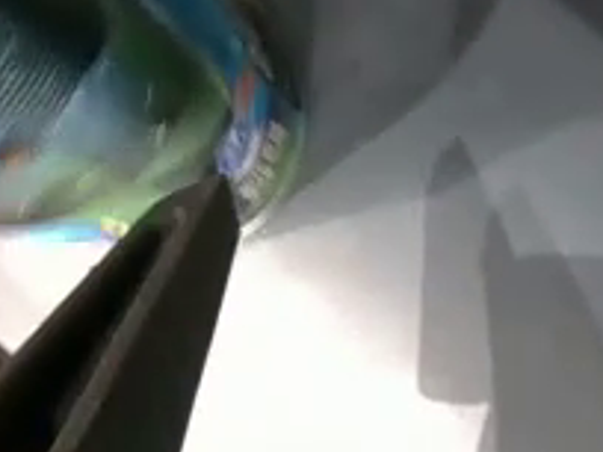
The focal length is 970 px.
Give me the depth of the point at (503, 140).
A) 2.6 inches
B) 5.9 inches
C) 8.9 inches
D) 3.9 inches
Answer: C) 8.9 inches
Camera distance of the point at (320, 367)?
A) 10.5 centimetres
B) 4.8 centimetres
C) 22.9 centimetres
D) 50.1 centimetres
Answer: C) 22.9 centimetres
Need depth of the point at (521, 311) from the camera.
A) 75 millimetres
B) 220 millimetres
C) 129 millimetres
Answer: B) 220 millimetres
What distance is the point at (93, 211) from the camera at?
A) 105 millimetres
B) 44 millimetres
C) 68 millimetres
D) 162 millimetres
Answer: D) 162 millimetres
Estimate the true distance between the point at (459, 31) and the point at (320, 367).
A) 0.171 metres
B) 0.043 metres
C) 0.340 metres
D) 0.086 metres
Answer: D) 0.086 metres
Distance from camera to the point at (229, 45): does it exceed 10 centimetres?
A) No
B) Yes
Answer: B) Yes
